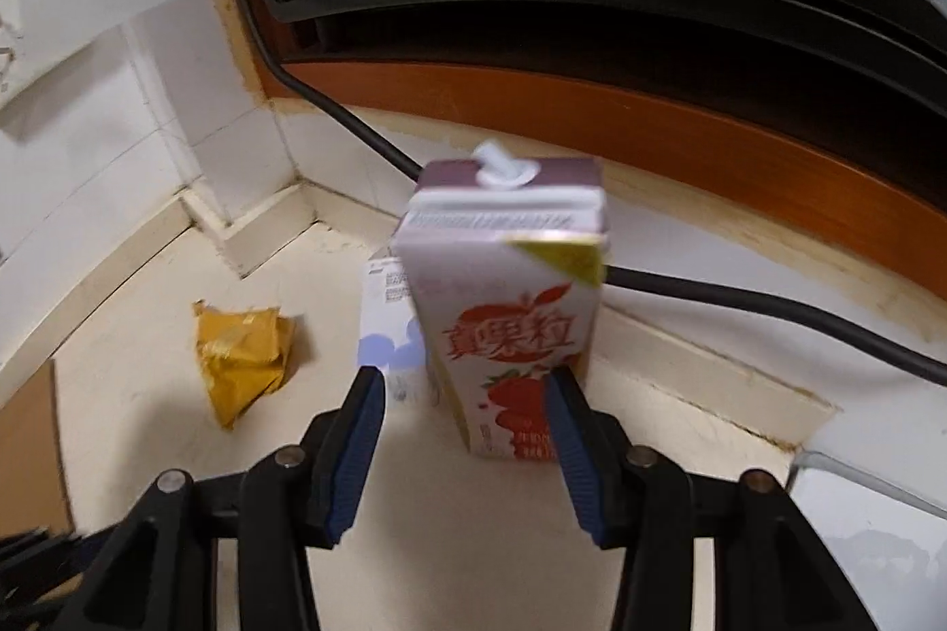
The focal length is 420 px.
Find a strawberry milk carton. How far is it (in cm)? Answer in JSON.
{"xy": [498, 243], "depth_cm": 9.5}
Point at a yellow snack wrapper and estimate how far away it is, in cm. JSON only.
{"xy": [241, 350], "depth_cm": 20.7}
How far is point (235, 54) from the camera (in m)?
0.255
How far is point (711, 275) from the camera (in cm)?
13.8
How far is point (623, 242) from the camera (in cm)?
15.9
